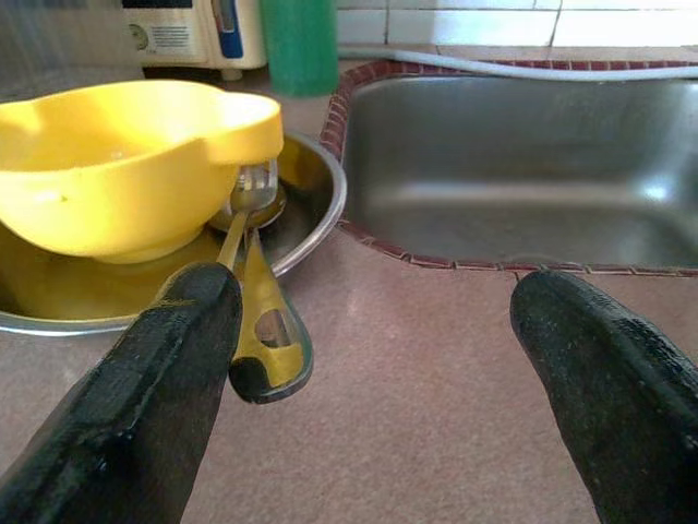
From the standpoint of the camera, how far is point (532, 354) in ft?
0.302

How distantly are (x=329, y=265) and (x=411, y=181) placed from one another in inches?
13.08

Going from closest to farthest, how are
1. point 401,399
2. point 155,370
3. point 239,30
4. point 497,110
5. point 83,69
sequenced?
point 155,370
point 401,399
point 83,69
point 239,30
point 497,110

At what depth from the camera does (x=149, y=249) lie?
7.05 inches

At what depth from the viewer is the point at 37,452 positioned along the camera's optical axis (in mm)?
52

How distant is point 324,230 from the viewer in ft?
0.556

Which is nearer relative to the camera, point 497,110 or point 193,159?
point 193,159

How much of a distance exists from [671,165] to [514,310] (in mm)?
502

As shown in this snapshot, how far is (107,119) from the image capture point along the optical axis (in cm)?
21.5

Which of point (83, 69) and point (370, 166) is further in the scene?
point (370, 166)

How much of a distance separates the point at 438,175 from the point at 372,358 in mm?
389

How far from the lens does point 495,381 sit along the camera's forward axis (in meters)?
0.150

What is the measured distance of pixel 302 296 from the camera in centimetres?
18.3

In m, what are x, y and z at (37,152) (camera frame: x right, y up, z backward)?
(-0.141, 0.049, -0.194)

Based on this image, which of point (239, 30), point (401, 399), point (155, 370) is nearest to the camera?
point (155, 370)

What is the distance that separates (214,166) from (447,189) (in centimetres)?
38.4

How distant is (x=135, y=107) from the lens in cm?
21.9

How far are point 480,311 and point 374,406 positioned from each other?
0.200 ft

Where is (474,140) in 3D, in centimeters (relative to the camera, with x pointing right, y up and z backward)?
(13.7, 13.5, -48.3)

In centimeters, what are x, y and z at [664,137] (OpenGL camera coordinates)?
(33.7, 13.4, -46.4)

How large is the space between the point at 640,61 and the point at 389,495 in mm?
526

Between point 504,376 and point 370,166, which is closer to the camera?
point 504,376

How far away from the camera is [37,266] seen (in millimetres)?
173
